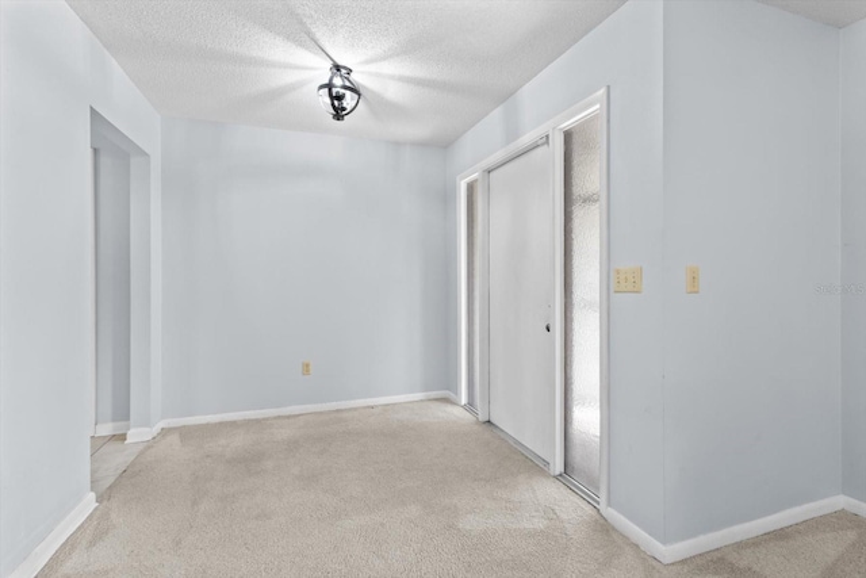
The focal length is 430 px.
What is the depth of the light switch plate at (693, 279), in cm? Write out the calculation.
Endpoints: (692, 265), (692, 294)
Actual size ≈ 12.1 cm
Size in pixels = 294 − 265 = 29 px
Depth = focal length × actual size / size in pixels = 430 × 12.1 / 29 = 179.4 cm
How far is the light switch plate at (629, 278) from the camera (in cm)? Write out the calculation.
Endpoints: (612, 279), (642, 279)
Actual size ≈ 13.4 cm
Size in pixels = 642 − 612 = 30 px
Depth = focal length × actual size / size in pixels = 430 × 13.4 / 30 = 192.1 cm
